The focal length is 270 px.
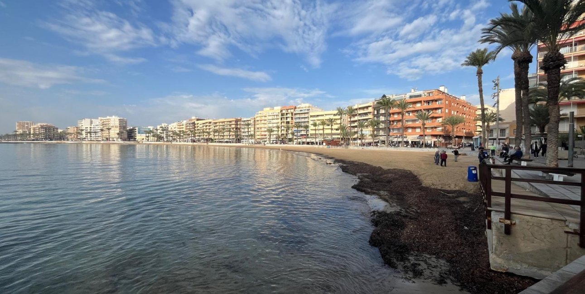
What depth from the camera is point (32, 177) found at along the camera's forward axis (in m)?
24.3

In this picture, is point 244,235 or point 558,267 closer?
point 558,267

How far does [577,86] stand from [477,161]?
1747 centimetres

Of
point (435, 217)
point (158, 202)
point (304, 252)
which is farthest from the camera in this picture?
point (158, 202)

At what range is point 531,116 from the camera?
38.9m

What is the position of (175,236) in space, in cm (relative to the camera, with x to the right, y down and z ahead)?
(-416, 319, 944)

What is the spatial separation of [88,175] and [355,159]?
34664 mm

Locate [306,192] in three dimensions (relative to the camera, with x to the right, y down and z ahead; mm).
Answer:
(933, 3053, 17688)

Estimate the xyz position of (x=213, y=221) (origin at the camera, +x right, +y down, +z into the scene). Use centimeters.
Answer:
(-331, 313, 1112)

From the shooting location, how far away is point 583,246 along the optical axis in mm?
5379

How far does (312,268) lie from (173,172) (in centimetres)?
2607

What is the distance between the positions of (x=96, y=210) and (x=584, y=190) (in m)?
17.4

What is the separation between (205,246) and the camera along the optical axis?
852 centimetres

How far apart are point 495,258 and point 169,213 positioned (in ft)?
40.1

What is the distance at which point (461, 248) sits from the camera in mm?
7762

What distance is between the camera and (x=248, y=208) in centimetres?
1340

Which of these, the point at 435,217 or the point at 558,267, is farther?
the point at 435,217

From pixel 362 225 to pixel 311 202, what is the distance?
14.4 ft

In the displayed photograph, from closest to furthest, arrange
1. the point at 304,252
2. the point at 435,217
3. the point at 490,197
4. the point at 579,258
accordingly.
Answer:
the point at 579,258, the point at 490,197, the point at 304,252, the point at 435,217

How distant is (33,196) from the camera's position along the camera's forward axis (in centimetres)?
1641

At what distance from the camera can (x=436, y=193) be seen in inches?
575

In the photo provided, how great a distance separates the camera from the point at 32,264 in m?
7.45
